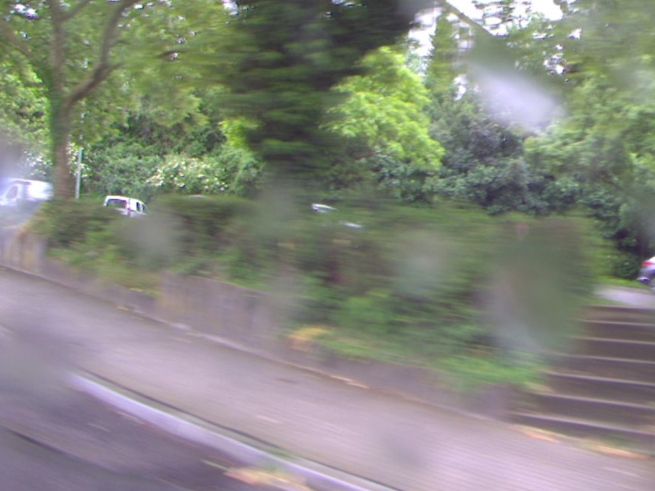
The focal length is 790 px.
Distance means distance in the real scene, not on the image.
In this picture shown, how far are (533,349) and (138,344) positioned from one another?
175 inches

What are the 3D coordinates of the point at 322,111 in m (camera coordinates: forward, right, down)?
(10.09, -0.04, -1.62)

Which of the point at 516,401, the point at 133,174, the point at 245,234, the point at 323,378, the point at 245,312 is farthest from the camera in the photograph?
the point at 133,174

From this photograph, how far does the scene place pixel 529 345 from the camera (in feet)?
26.0

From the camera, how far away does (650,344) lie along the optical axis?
727 cm

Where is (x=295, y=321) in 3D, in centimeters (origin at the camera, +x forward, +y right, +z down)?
(898, -34, 81)

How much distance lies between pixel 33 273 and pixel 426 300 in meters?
10.9

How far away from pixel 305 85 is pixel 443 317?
3.96 meters

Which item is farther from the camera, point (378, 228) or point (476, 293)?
point (378, 228)

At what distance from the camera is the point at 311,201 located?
10.7 metres

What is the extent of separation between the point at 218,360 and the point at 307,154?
2.99 m

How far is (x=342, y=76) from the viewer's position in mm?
10404

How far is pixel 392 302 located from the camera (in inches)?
321

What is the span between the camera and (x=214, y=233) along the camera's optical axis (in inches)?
493

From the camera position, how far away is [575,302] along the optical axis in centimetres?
876

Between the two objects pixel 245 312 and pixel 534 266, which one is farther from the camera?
pixel 245 312

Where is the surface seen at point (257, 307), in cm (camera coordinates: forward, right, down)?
(943, -79, 69)

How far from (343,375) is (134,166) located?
4852 centimetres

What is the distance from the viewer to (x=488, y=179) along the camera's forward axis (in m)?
45.1

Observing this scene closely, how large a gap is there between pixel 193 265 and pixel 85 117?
17.3 metres

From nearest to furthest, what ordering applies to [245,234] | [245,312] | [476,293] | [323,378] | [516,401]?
[516,401] → [476,293] → [323,378] → [245,312] → [245,234]

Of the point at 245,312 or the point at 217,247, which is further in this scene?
the point at 217,247

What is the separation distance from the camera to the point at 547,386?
285 inches
